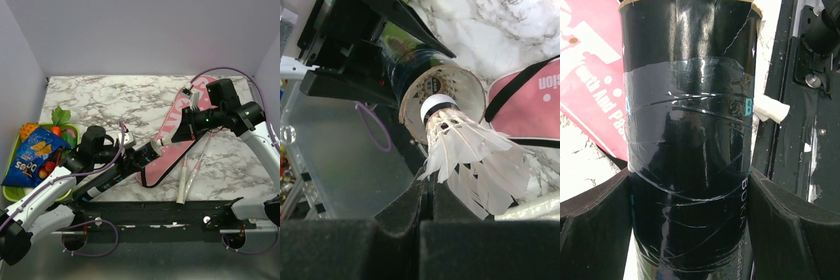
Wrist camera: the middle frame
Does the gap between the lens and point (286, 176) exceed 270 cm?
no
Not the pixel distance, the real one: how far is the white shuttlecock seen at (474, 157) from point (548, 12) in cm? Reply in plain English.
In the real scene, the white shuttlecock seen at (474, 157) and point (548, 12) are separated by 33.3 cm, point to point.
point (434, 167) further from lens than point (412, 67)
no
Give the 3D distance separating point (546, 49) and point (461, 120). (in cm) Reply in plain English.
Measured in 3D, the distance from point (546, 49) to point (461, 120) is 29.1 cm.
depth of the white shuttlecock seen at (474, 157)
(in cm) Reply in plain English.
Along the camera's viewing axis, the white shuttlecock seen at (474, 157) is 13.6 cm out.
